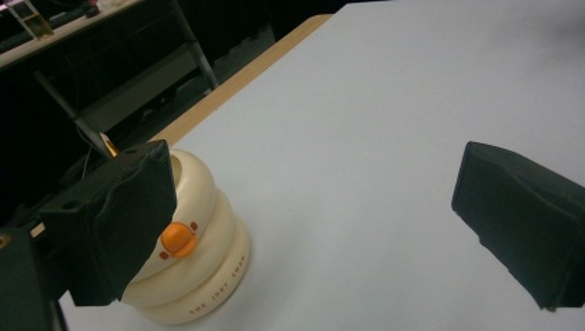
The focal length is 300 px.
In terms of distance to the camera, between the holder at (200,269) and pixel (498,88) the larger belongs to pixel (498,88).
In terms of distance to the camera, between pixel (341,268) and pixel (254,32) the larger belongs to pixel (254,32).
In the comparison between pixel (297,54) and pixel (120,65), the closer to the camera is pixel (297,54).
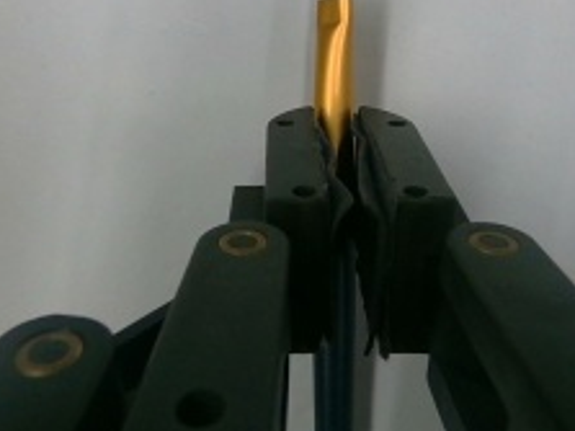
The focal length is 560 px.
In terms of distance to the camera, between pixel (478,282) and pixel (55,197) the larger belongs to pixel (55,197).
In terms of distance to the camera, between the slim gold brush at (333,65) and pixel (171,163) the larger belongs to pixel (171,163).
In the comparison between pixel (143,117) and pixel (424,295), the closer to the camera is pixel (424,295).
